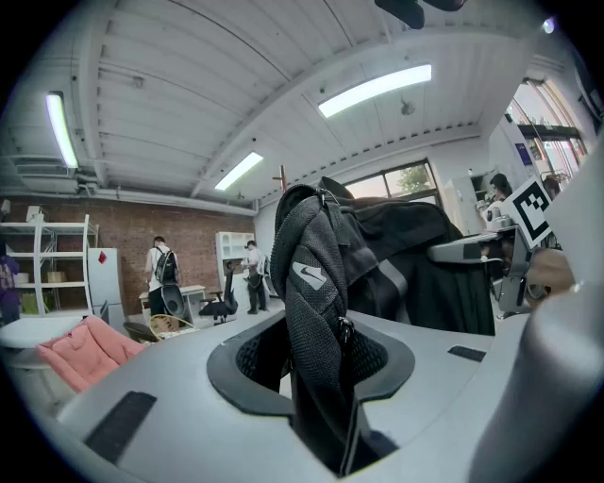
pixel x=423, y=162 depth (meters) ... 2.06
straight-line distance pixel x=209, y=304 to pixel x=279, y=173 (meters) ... 2.71
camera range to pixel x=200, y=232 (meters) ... 2.85
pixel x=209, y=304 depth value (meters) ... 1.79
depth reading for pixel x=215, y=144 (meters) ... 1.65
